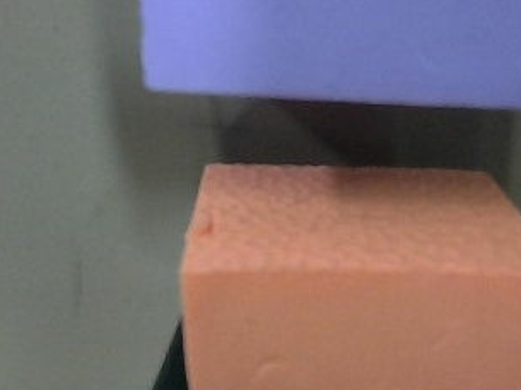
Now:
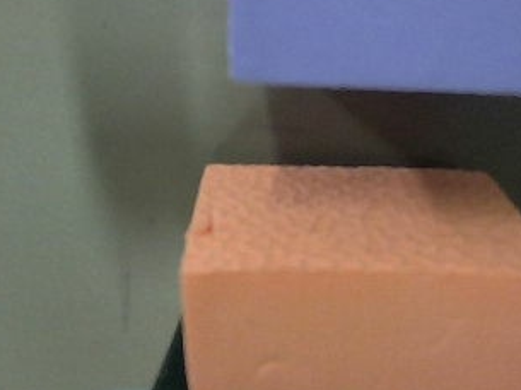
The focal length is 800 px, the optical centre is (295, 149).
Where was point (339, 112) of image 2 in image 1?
[276, 112]
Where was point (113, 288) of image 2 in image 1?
[65, 276]
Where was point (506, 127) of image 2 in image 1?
[434, 129]
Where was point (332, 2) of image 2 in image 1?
[236, 19]
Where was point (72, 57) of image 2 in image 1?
[25, 58]
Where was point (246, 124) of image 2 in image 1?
[189, 123]
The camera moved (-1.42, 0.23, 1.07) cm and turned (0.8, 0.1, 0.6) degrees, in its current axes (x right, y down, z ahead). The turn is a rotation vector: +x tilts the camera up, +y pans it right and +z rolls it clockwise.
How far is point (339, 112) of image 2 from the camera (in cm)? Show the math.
Match in image 1: (276, 112)
Lens distortion: small
Corrected for the turn = (276, 112) rotated by (-0.8, -0.1, -0.6) degrees = (274, 123)
Parallax in x = 274 - 339 = -65 px
Pixels from centre = 274 - 295 = -21 px
Depth = (focal length * move right - pixels from centre * move ahead) / parallax = (800 * (-1.42) - (-21) * 1.07) / (-65) = (-1136 - (-22.47)) / (-65) = -1113.53 / (-65) = 17.1 cm
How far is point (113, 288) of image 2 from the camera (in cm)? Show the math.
Match in image 1: (65, 276)
Lens distortion: small
Corrected for the turn = (65, 276) rotated by (-0.8, -0.1, -0.6) degrees = (64, 290)
Parallax in x = 64 - 113 = -49 px
Pixels from centre = 64 - 295 = -231 px
Depth = (focal length * move right - pixels from centre * move ahead) / parallax = (800 * (-1.42) - (-231) * 1.07) / (-49) = (-1136 - (-247.17)) / (-49) = -888.83 / (-49) = 18.1 cm
